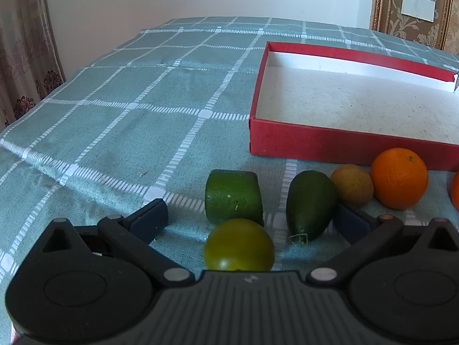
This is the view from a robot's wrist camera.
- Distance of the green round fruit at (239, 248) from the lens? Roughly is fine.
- The depth is 10 centimetres.
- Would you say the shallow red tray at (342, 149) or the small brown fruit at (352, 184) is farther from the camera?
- The shallow red tray lies farther out.
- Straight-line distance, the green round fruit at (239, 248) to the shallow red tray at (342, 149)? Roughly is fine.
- Roughly 11 centimetres.
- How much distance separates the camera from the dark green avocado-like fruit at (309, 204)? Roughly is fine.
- That's 13 centimetres.
